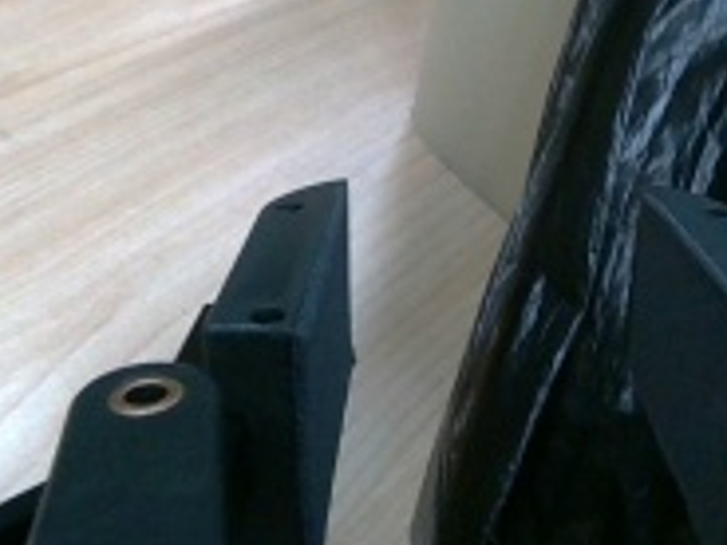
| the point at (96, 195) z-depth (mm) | 266 |
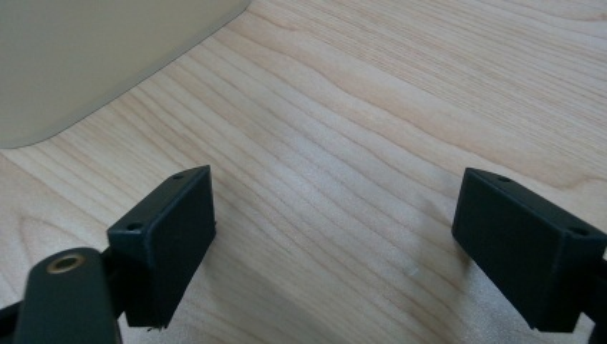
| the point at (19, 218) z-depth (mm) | 104 |
